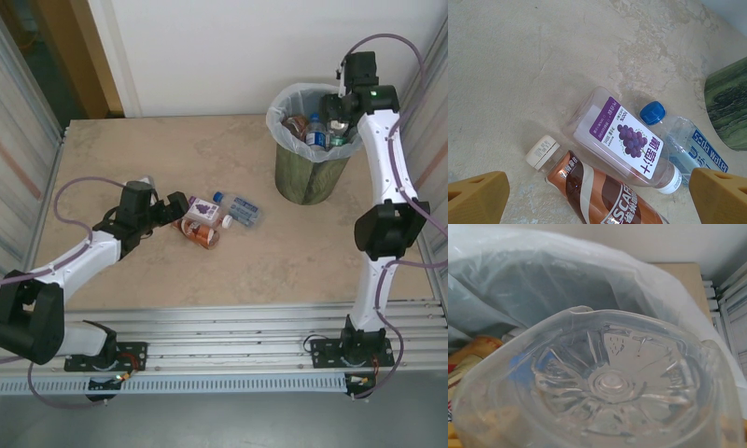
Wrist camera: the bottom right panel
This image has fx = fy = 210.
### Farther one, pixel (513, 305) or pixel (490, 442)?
Pixel (513, 305)

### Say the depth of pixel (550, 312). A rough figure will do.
18 centimetres

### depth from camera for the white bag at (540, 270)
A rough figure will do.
14 centimetres

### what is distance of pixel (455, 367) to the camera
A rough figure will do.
15 centimetres

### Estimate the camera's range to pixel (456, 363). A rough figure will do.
15 centimetres

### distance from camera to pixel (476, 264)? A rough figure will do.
13 centimetres

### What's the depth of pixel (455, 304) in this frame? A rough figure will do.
15 centimetres

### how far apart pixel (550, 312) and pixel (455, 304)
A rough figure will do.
7 centimetres

